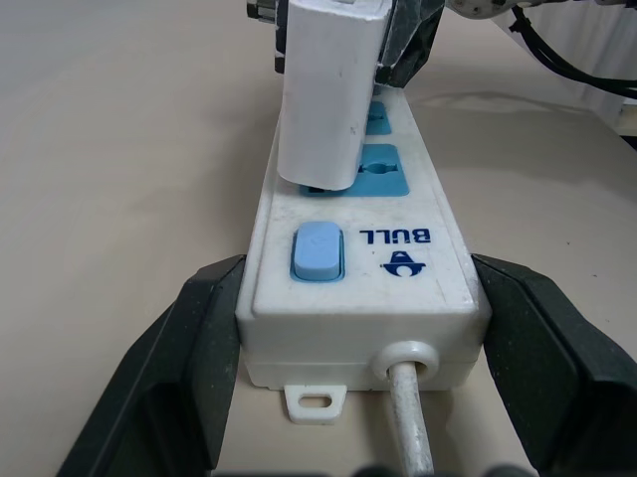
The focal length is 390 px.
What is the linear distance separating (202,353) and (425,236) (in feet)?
0.21

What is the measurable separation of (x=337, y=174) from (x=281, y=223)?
21 mm

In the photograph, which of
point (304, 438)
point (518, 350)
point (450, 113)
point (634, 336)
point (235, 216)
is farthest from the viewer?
point (450, 113)

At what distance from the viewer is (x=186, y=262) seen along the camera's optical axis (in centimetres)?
14.0

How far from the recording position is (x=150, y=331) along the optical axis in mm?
70

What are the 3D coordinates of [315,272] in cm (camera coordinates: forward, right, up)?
(9.0, -0.1, -0.7)

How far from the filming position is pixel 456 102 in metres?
0.26

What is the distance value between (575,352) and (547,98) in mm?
261

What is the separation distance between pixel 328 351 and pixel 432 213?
0.158 feet

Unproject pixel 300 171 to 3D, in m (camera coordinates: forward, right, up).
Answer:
(0.109, -0.005, 0.019)

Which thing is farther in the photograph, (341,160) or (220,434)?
(341,160)

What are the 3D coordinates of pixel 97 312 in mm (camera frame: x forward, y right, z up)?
(121, -69, -23)

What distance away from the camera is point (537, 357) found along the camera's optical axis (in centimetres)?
6.9

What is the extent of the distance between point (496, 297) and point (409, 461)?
39 mm

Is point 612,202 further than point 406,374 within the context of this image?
Yes

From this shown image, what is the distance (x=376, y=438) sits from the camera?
97mm

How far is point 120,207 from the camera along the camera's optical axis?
16.4 cm

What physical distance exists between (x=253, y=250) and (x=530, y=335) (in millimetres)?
67

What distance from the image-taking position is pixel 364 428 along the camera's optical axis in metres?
0.10

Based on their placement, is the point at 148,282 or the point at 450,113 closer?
the point at 148,282

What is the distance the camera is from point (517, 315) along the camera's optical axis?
0.08m

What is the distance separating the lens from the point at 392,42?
3.69 inches

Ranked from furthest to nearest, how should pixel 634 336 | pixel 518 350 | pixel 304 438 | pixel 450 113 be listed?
pixel 450 113 > pixel 634 336 > pixel 304 438 > pixel 518 350
